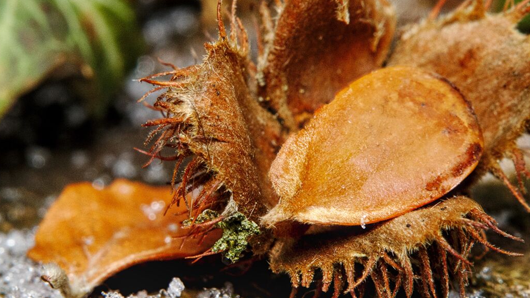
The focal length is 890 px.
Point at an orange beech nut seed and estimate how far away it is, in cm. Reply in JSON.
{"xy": [376, 150], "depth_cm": 7.2}
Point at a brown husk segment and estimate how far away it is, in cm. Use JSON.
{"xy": [391, 258], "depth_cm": 6.9}
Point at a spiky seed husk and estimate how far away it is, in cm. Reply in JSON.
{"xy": [310, 74], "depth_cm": 8.0}
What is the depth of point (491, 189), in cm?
8.9
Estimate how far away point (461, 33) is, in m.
0.078
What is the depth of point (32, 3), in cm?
9.8
